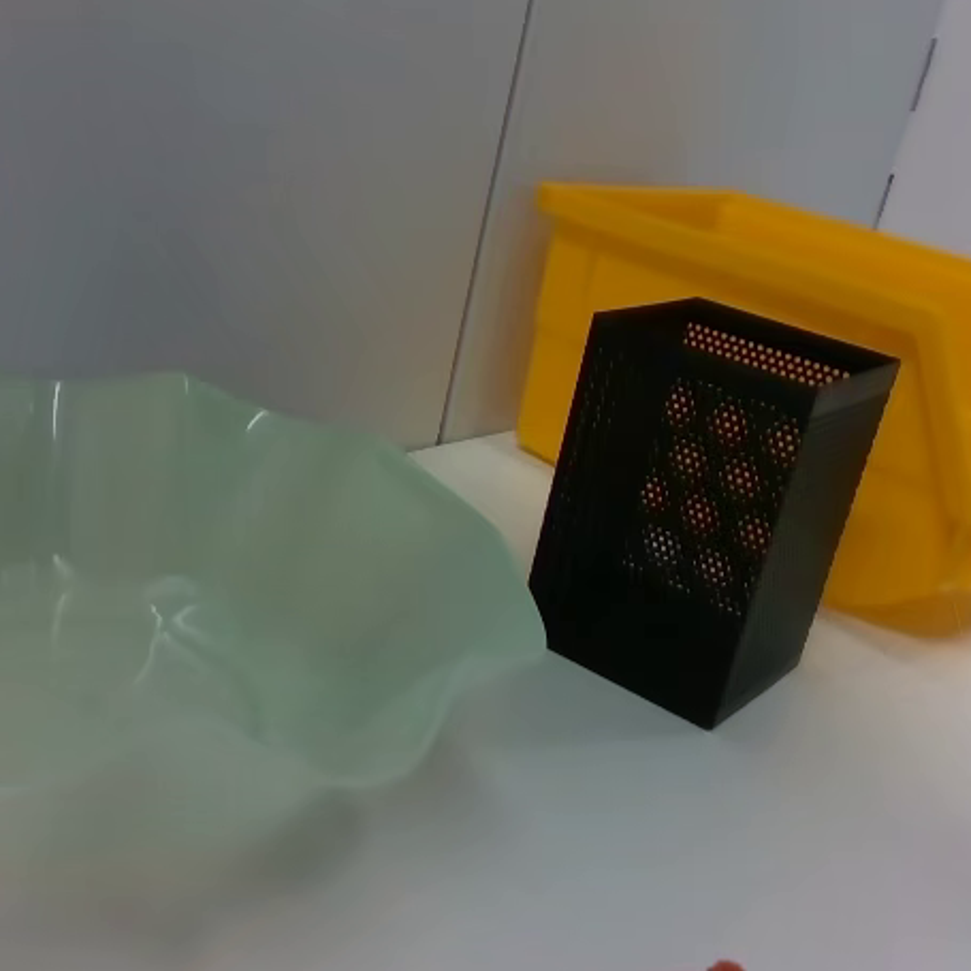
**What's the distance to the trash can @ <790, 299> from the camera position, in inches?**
18.8

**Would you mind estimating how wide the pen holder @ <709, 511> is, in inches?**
3.7

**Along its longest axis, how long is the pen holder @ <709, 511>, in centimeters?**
13.2

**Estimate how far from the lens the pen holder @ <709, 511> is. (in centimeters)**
38.0

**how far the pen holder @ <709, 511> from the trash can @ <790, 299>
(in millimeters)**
133

